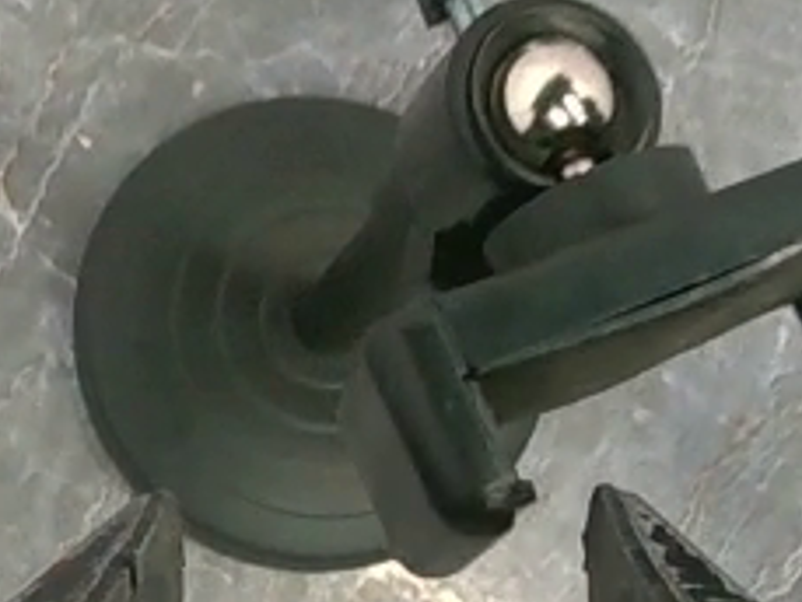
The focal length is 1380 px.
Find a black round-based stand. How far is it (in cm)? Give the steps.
Pixel: (215, 404)
Edge pixels: (228, 553), (239, 105)
Size in the image = sqrt((239 - 228)**2 + (553 - 105)**2) = 448 px
Real size ~ 10.5 cm
Depth = focal length * real size / size in the image = 1380 * 10.5 / 448 = 32.3 cm
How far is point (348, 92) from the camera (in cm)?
34.2
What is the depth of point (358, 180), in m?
0.33
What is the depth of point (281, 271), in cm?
31.6
